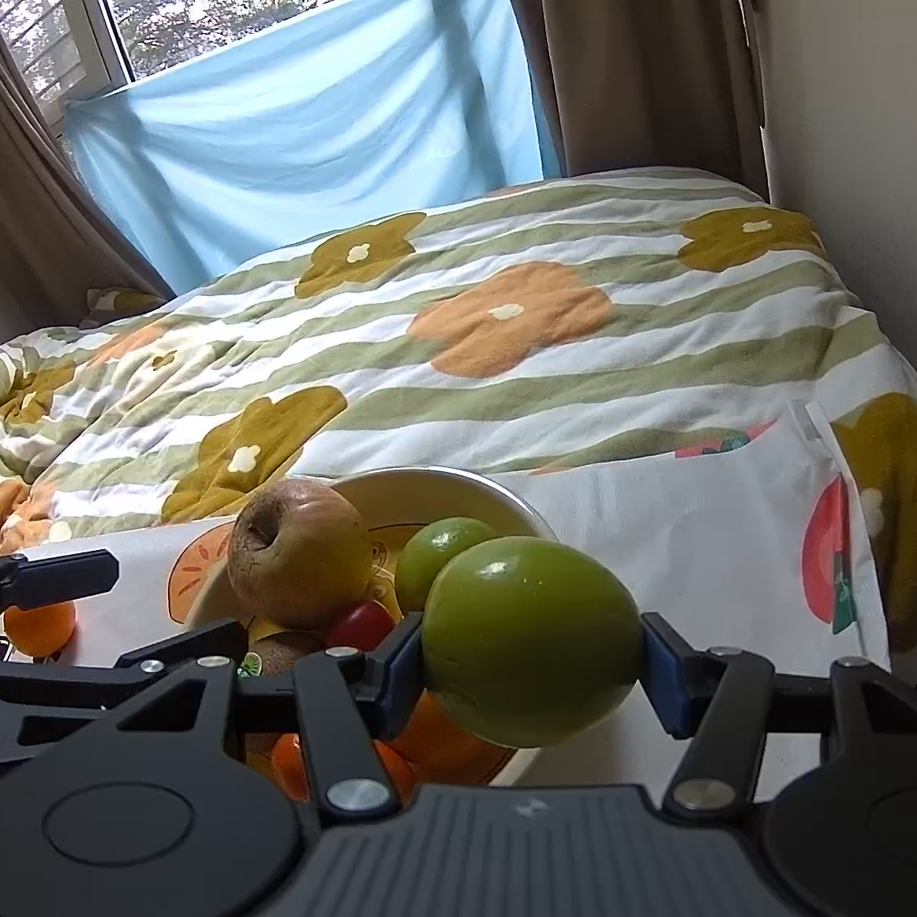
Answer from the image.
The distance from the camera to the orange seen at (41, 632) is 0.29 m.
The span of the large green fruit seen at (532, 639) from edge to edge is 0.05 m.
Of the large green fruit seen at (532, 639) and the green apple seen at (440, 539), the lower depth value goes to the large green fruit.
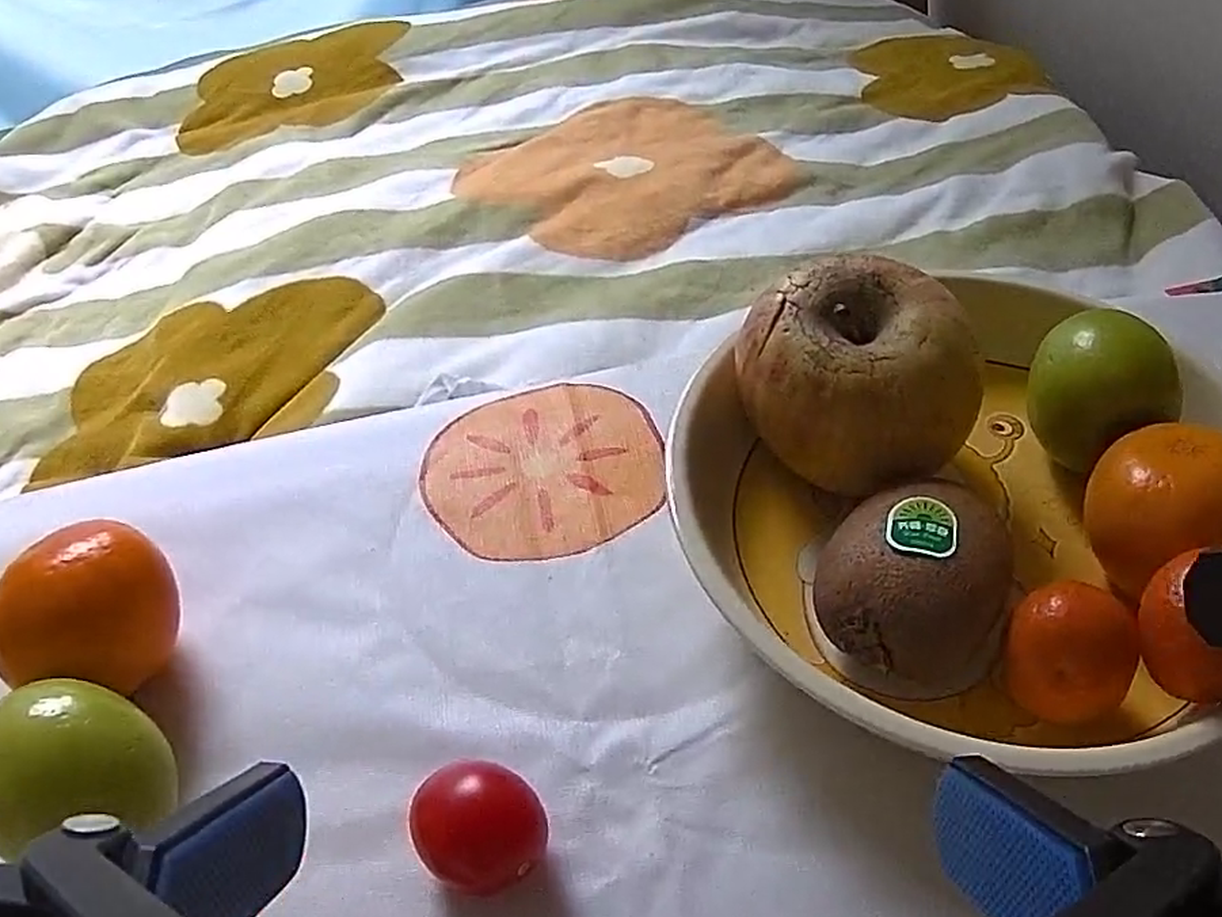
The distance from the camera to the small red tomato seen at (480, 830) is 0.23 m.
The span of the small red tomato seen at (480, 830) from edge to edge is 0.03 m.
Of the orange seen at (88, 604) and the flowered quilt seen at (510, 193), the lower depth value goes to the orange.
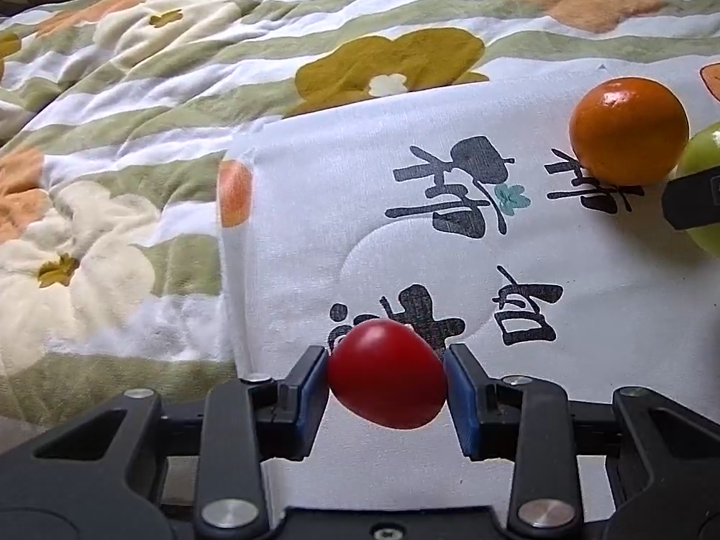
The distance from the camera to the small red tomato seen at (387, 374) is 0.14 m.
